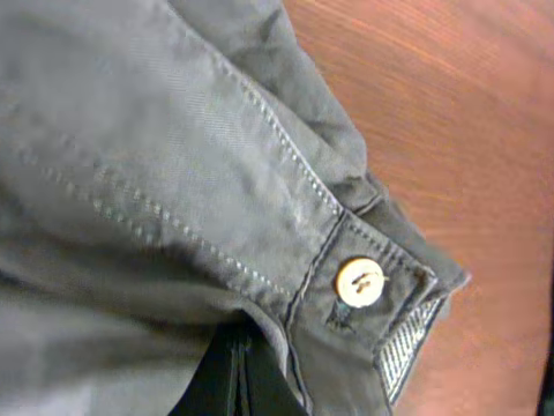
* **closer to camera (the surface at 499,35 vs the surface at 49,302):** the surface at 49,302
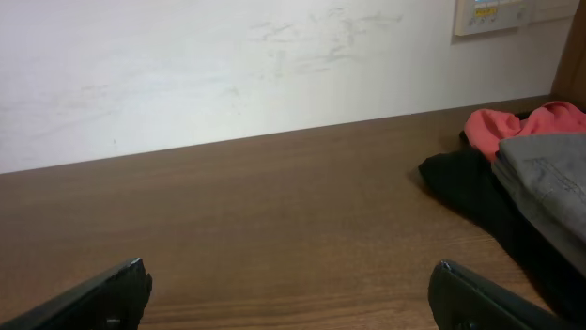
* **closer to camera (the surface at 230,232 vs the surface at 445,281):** the surface at 445,281
